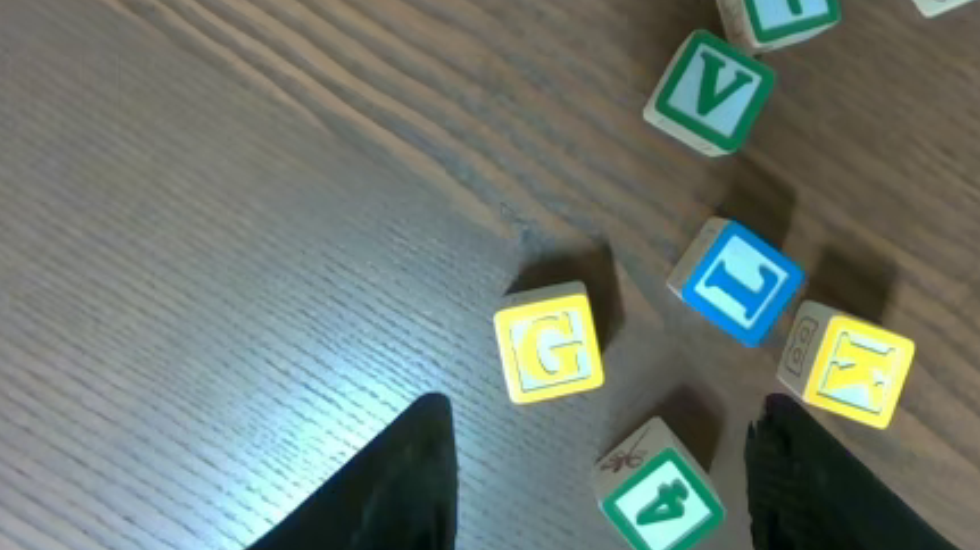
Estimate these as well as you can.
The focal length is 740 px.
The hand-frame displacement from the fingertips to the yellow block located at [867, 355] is 3.4 inches right, 3.3 inches down and 4.6 inches forward.
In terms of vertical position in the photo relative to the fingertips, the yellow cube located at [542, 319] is further up.
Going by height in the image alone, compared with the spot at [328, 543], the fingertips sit higher.
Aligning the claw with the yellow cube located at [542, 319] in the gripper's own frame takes 0.6 inches left and 2.7 inches down.
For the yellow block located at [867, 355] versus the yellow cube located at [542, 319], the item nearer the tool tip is the yellow cube.
